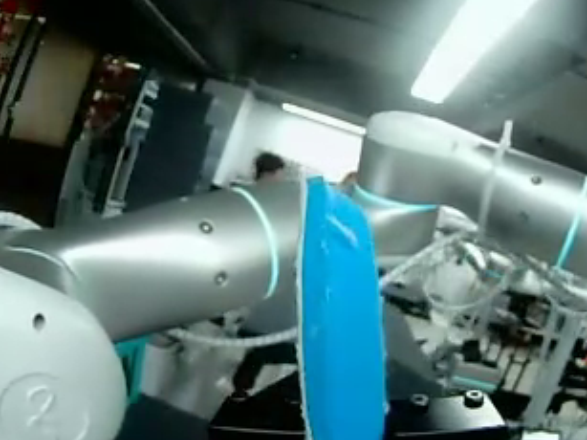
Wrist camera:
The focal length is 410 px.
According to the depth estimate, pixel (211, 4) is three hundred thirty-seven centimetres from the camera.
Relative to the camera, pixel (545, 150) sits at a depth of three hundred seventy-two centimetres.
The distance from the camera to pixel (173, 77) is four hundred thirty-one centimetres.
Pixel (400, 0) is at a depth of two hundred forty-five centimetres.
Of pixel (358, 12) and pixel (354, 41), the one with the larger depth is pixel (354, 41).
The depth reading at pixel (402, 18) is two hundred sixty-four centimetres.
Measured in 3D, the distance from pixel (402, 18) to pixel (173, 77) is two hundred seventy-five centimetres.
